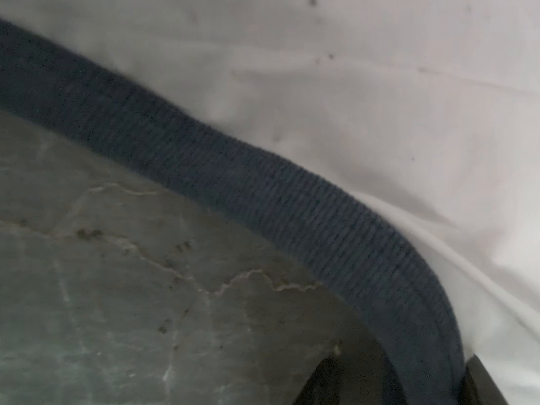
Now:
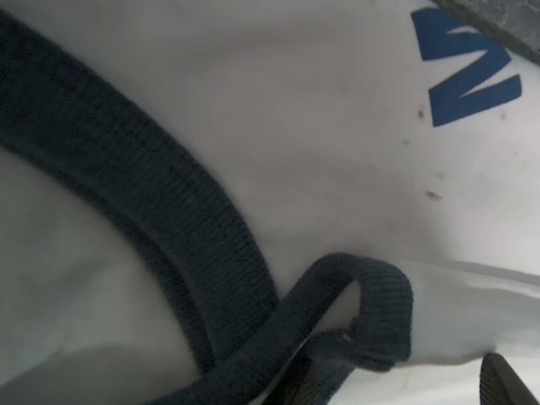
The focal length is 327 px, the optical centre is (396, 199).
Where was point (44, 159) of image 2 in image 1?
moved
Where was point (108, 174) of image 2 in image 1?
moved
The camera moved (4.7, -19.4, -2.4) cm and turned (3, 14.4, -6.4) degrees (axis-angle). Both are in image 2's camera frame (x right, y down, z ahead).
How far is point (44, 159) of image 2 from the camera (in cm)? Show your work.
Same point in image 1: it moved, so can't triangulate
Depth ~ 7.8 cm
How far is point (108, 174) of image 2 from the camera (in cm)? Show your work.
Same point in image 1: it moved, so can't triangulate
Depth ~ 8.3 cm
